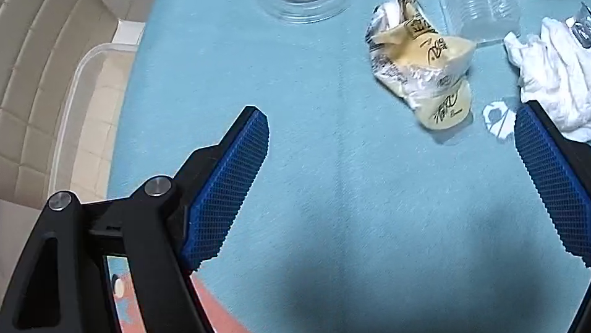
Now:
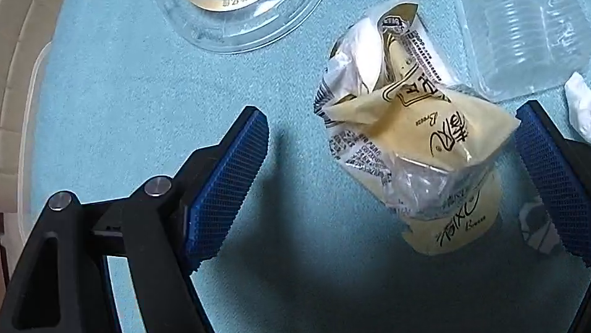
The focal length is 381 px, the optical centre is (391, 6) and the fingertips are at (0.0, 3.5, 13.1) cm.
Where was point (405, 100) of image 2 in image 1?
[414, 33]
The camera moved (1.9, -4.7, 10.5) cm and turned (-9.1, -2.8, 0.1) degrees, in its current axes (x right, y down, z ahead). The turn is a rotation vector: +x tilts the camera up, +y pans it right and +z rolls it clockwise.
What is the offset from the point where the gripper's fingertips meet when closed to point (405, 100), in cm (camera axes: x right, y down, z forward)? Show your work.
Match in image 1: (414, 33)
Lens distortion: small
Corrected for the turn = (414, 33) rotated by (9.1, 2.8, -0.1) degrees = (433, -28)
Disparity in y = -28 - 100 = -128 px
Pixels from centre = -28 - 6 = -34 px
Depth = (focal length * move down - pixels from centre * move ahead) / disparity = (381 * (-4.7) - (-34) * 10.5) / (-128) = (-1790.7 - (-357)) / (-128) = -1433.7 / (-128) = 11.2 cm
Right of the camera = (x - centre x) * depth / focal length = (405 - 391) * 11.2 / 381 = 0.4 cm
Down from the camera = (y - centre y) * depth / focal length = (100 - 6) * 11.2 / 381 = 2.8 cm
Offset = (right, down, depth) - fingertips = (0.4, 2.8, 11.2) - (0.0, 3.5, 13.1) = (0.4, -0.7, -1.9) cm
Between the fingers? maybe
